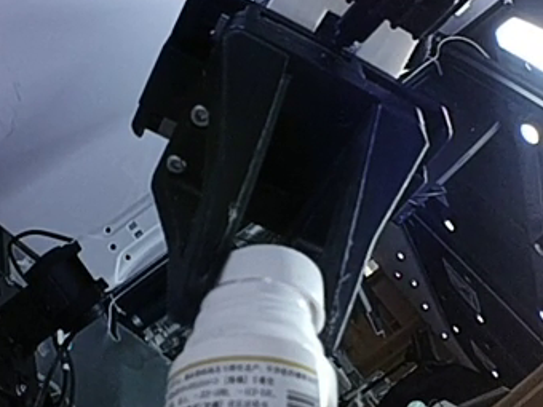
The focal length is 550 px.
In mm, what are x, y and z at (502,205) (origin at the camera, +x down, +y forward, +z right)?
(30, 4326, 1933)

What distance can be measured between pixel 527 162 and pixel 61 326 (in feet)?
13.480

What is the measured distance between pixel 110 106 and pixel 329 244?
2.081 feet

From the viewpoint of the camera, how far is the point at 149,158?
0.795m

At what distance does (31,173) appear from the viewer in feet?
2.352

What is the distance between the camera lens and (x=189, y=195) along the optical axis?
171mm

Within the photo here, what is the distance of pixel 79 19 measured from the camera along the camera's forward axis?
24.72 inches

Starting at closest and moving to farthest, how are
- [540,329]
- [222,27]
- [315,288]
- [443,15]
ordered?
[315,288], [443,15], [222,27], [540,329]

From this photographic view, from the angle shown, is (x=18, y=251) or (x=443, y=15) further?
(x=18, y=251)

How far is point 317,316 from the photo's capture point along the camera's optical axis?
0.113 m

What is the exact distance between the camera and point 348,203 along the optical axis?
0.487ft

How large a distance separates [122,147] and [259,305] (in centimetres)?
69.9

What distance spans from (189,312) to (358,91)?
3.42 inches

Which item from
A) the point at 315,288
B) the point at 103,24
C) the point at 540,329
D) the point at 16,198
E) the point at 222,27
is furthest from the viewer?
the point at 540,329

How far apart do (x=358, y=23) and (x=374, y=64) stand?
21mm

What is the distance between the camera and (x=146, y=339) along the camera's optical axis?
97.0cm

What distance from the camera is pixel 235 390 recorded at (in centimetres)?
8.8

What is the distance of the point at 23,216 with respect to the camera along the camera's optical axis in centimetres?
74.8

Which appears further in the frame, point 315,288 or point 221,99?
point 221,99

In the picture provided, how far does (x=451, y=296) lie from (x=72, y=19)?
578.7 centimetres

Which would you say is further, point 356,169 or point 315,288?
point 356,169

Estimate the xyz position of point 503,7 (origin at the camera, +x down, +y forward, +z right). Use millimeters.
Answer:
(-350, 895, 428)

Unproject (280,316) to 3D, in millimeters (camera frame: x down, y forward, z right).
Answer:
(21, 102, 2)
